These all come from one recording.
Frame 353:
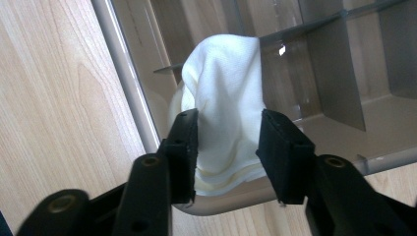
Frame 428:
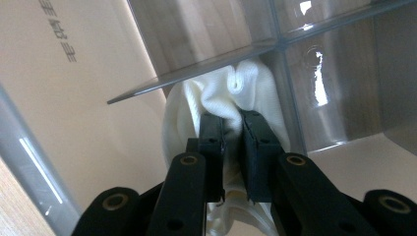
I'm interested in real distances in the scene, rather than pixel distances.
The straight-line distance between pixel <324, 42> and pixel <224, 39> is 5.1 centimeters.
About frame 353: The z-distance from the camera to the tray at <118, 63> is 10.0 centimeters.
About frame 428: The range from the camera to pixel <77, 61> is 11.7 centimeters.
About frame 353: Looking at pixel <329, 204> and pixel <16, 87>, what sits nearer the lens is pixel <329, 204>.
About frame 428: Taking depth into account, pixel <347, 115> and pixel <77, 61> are 15.5 centimeters apart.
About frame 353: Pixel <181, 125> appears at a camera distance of 8.5 centimeters.
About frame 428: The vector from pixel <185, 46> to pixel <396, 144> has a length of 13.5 centimeters.
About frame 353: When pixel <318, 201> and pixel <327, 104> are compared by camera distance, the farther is pixel <327, 104>.
